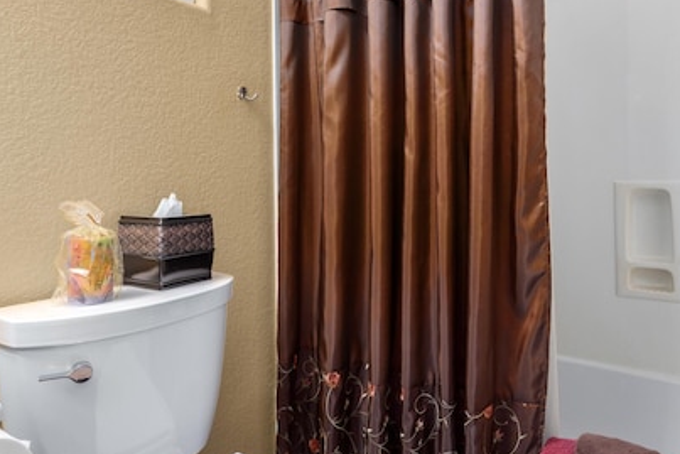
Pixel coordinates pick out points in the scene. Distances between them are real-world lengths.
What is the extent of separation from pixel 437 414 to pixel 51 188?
980mm

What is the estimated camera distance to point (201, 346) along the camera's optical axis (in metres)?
1.11

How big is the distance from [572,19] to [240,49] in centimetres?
117

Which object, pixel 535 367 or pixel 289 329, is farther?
pixel 289 329

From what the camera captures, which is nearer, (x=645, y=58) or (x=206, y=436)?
(x=206, y=436)

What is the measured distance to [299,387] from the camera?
59.5 inches

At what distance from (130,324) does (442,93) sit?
80cm

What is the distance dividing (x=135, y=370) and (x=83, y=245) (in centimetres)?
25

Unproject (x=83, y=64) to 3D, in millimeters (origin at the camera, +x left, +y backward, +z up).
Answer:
(543, -1075, 347)

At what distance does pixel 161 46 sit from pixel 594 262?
1.54 meters

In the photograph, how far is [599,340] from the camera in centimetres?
177

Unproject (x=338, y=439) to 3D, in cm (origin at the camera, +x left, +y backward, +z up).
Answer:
(0, -142, -56)

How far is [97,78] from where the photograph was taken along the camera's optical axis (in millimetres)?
1101

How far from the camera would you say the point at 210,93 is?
1328 millimetres

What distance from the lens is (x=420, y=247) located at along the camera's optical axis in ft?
4.04

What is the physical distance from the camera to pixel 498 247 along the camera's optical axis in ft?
3.71

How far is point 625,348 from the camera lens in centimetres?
172

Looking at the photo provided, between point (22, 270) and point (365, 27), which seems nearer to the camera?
point (22, 270)

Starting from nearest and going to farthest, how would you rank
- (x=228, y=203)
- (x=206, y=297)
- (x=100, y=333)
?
(x=100, y=333) < (x=206, y=297) < (x=228, y=203)

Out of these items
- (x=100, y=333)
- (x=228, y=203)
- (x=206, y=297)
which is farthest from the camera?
(x=228, y=203)

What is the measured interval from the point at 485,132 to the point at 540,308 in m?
0.40

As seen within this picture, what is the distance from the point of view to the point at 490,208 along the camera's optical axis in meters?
1.10

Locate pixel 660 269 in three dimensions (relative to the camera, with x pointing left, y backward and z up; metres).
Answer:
(-1.05, -1.64, -0.13)
